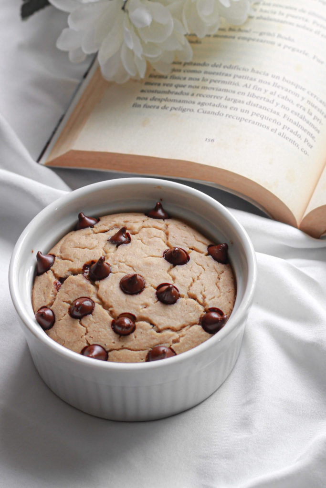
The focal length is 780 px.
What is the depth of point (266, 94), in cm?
39.8
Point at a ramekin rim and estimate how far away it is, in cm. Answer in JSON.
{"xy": [131, 366], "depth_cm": 28.6}
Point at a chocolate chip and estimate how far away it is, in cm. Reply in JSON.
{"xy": [160, 353], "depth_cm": 29.4}
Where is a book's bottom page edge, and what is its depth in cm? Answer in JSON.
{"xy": [178, 174], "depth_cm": 38.5}
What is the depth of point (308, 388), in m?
0.331
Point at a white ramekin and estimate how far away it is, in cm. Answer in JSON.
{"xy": [146, 377], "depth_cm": 29.0}
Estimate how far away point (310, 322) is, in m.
0.347
